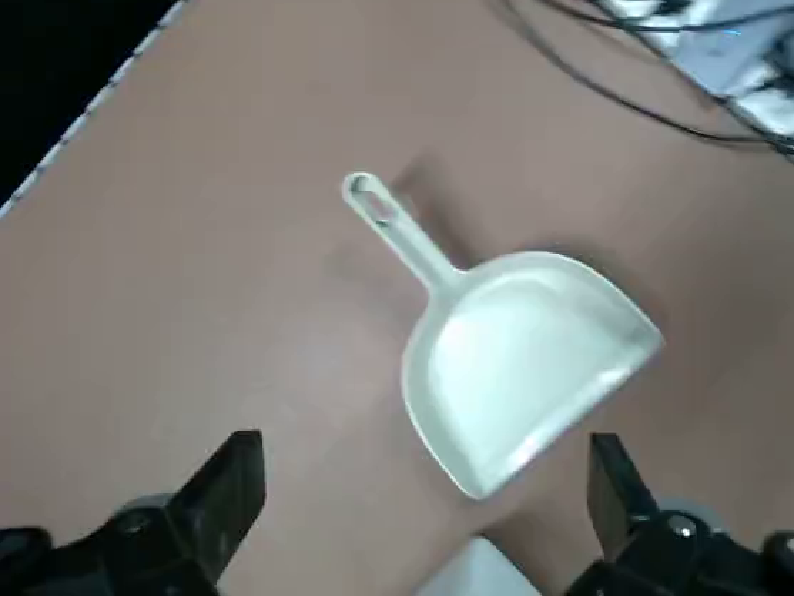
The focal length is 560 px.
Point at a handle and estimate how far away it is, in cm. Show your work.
Location: (365, 193)
Endpoints: (349, 175), (450, 287)
Span in pixels = sqrt((450 - 349)**2 + (287 - 175)**2) = 151 px
Physical span ~ 14.1 cm
Distance = focal length * physical span / span in pixels = 560 * 14.1 / 151 = 52.3 cm
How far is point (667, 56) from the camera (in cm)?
53.4
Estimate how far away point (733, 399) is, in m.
0.514
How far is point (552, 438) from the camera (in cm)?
52.3
